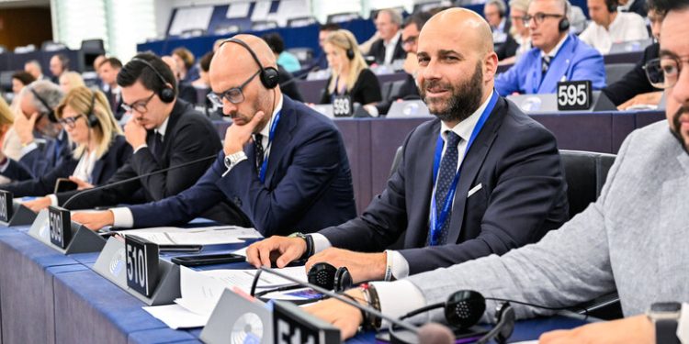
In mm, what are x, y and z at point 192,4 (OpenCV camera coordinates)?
(-3223, -3563, 17984)

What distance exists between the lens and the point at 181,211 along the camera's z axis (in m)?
2.77

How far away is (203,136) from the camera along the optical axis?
10.7 feet

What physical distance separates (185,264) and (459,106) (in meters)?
0.72

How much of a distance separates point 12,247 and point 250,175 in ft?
2.28

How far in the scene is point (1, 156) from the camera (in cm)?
469

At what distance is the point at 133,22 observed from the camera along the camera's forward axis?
17.0m

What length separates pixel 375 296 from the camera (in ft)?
4.21

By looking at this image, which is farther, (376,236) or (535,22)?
(535,22)

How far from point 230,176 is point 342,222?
38 cm

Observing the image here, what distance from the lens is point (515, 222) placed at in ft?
5.76

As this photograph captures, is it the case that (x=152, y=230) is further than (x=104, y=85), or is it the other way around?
(x=104, y=85)

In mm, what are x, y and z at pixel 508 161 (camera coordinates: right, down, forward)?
(355, -22, 1838)

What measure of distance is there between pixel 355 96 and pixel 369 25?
5.38 meters

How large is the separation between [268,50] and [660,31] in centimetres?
165

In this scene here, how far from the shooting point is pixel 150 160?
10.7ft

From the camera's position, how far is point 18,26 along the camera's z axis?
19.7 metres

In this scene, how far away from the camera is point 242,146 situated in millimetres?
2543

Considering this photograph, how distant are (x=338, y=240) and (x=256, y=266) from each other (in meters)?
0.28

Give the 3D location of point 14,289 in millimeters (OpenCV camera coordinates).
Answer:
(-931, 331, 2391)

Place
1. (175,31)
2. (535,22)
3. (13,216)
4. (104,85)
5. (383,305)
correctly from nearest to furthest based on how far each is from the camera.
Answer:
1. (383,305)
2. (13,216)
3. (535,22)
4. (104,85)
5. (175,31)

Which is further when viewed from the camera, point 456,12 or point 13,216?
point 13,216

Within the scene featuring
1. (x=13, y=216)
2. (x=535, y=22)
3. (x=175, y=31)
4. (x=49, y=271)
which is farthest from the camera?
(x=175, y=31)
